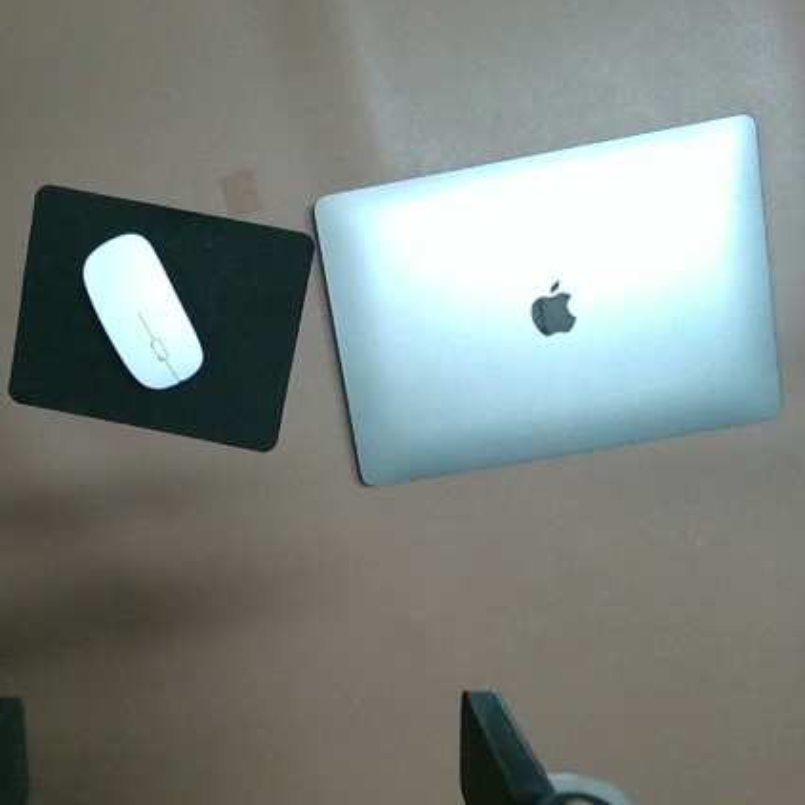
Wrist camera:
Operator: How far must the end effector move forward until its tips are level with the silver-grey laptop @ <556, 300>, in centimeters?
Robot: Roughly 36.5 cm.
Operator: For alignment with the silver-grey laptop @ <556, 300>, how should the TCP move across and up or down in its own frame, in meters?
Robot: Right by 0.193 m, up by 0.123 m.
